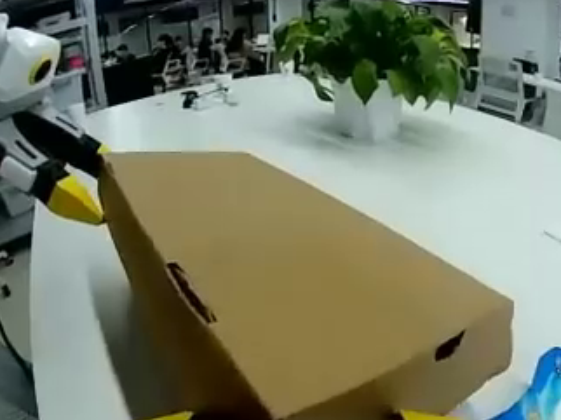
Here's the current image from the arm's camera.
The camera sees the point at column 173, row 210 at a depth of 19 cm.
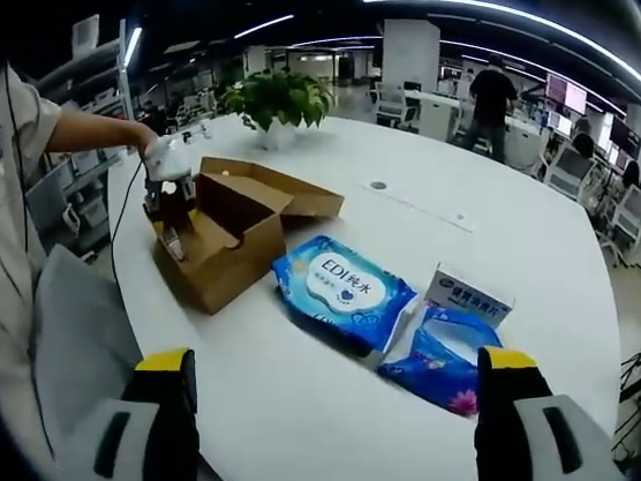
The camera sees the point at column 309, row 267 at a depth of 33 cm.
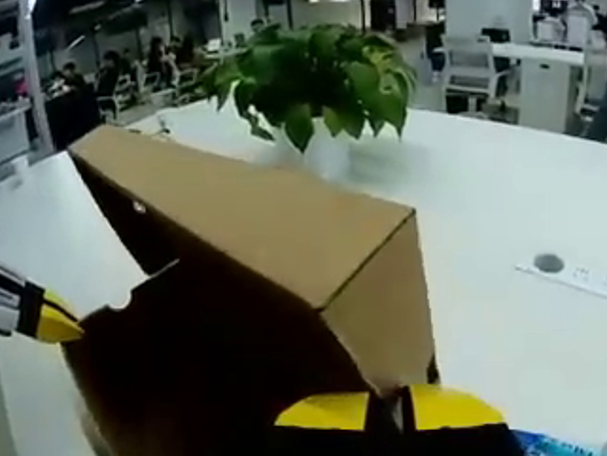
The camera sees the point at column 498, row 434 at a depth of 7 cm.
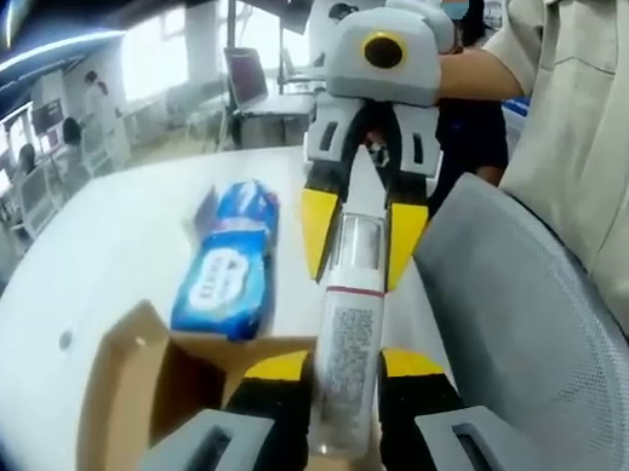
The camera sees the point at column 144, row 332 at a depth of 21 cm.
